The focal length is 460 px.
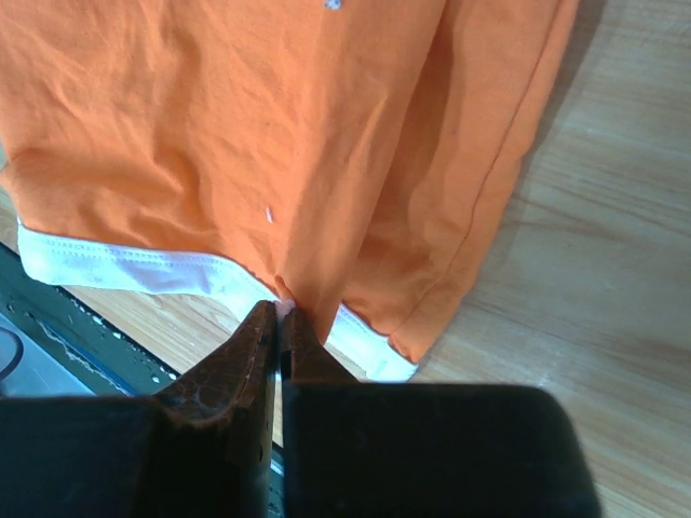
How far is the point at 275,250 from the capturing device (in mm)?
178

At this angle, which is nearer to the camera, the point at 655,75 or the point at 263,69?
the point at 655,75

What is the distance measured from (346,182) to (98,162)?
123 millimetres

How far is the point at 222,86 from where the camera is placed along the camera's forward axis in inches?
6.10

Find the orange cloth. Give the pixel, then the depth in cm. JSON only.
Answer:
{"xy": [225, 140], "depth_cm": 16.5}

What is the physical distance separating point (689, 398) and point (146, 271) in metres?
0.188

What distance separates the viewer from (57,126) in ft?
0.611

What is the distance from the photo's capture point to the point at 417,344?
16.0 centimetres

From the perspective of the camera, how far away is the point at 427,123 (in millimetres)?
124

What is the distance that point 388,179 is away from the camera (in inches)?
5.32

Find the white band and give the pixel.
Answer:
(122,264)

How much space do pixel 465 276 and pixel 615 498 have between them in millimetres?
87

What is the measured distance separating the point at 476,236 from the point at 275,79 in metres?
0.077

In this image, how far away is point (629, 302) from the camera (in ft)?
0.398

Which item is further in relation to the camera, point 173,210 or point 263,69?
point 173,210

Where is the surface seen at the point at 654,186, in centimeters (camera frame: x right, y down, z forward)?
(6.7, -1.6, 10.7)

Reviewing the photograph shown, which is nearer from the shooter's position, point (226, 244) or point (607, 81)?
point (607, 81)

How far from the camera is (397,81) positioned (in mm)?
112

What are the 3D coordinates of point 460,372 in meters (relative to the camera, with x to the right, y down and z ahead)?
(0.039, 0.039, 0.162)
